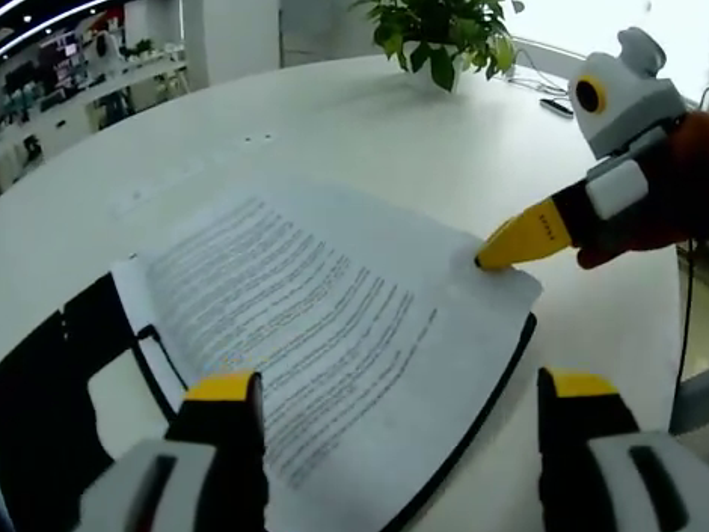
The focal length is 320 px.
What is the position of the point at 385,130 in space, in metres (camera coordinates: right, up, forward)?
(0.046, 0.217, 0.477)

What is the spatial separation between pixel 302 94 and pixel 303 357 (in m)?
0.662

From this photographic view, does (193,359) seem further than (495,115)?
No

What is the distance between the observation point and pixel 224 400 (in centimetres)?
8.6

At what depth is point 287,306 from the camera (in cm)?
22.1

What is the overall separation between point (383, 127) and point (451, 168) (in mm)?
168

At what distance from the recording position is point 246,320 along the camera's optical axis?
21.3 centimetres

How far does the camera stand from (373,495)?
132 mm

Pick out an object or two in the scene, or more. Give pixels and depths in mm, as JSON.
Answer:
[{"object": "pages", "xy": [323, 321], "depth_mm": 212}]

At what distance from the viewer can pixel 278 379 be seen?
182mm

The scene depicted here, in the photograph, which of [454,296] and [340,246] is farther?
[340,246]

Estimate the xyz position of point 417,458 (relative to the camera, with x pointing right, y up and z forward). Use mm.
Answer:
(29, -103, 144)

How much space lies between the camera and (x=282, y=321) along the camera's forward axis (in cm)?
21.2

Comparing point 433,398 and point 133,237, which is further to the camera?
point 133,237

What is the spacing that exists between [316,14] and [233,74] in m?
1.076

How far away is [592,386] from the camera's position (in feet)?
0.250

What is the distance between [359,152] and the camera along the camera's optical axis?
0.414 m

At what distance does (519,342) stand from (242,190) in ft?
1.038
